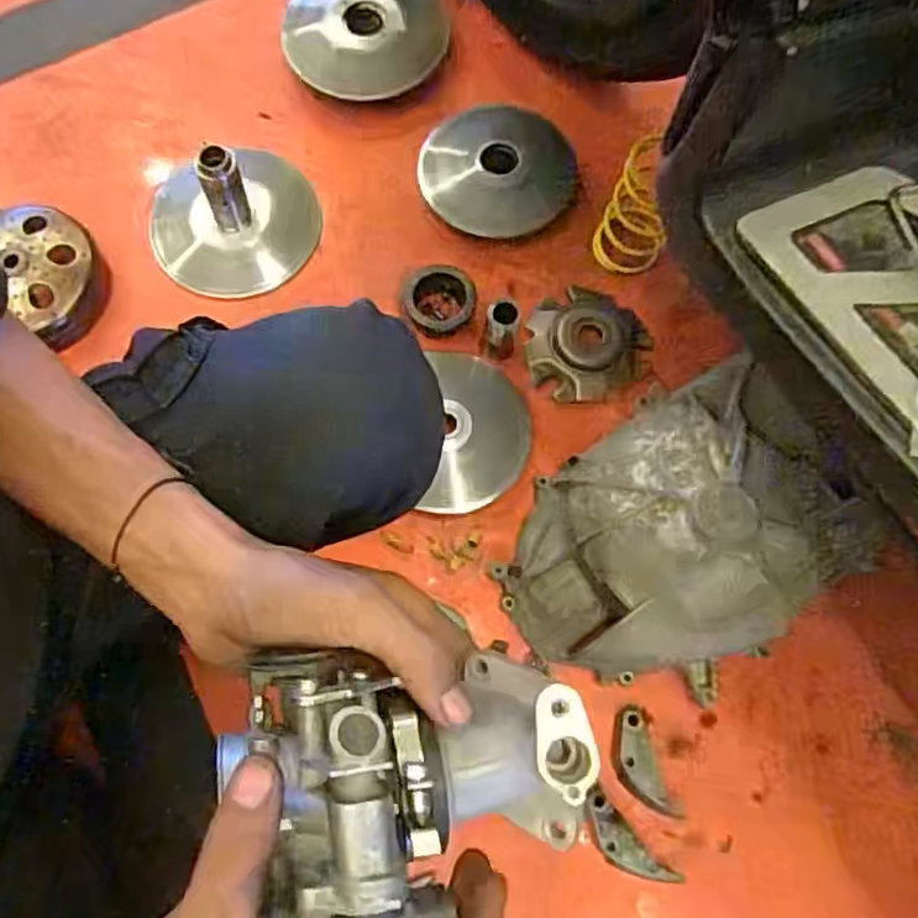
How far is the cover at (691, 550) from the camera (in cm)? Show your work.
Endpoints: (537, 657), (815, 433)
Physical size: about 29.8 cm
Size in pixels = sqrt((815 - 537)^2 + (657 - 433)^2) = 357 px
Focal length: about 710 px
Depth = focal length * physical size / size in pixels = 710 * 29.8 / 357 = 59.3 cm
